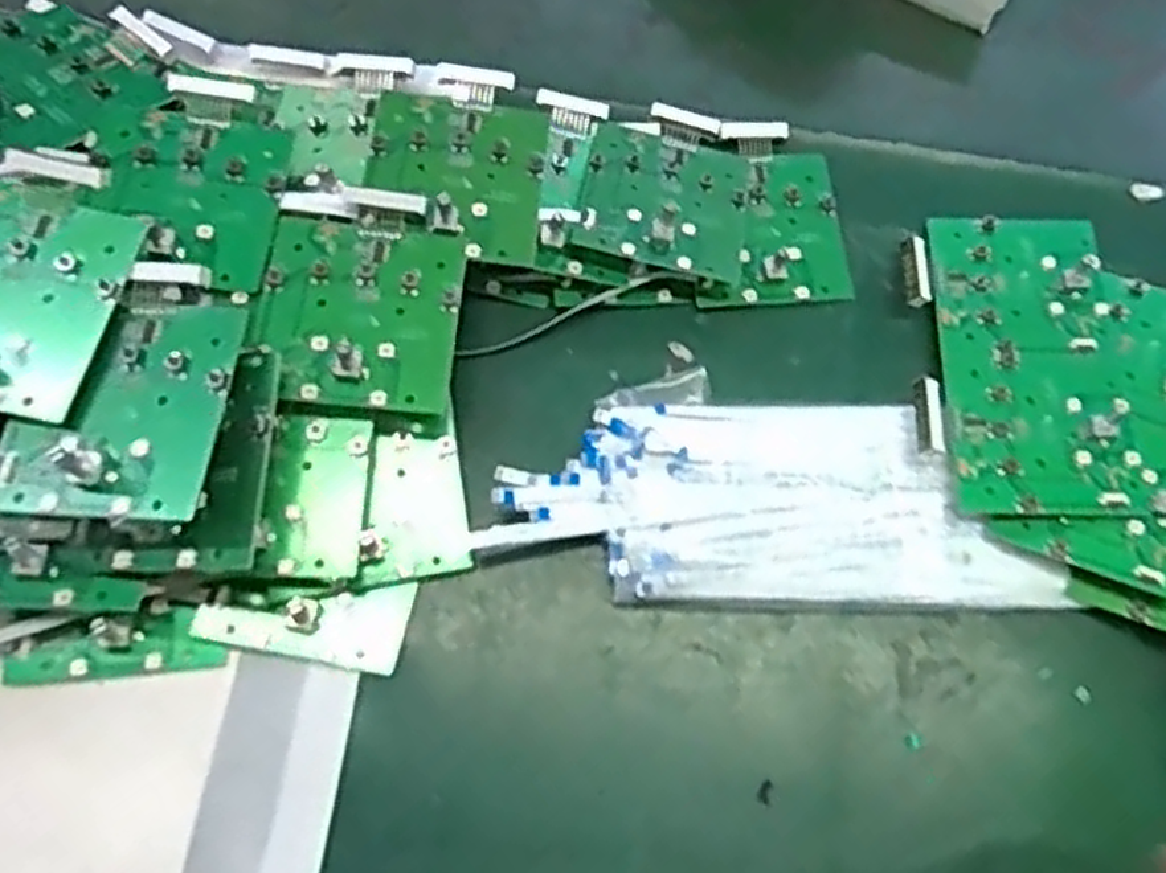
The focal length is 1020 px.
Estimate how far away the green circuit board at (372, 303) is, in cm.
40.6
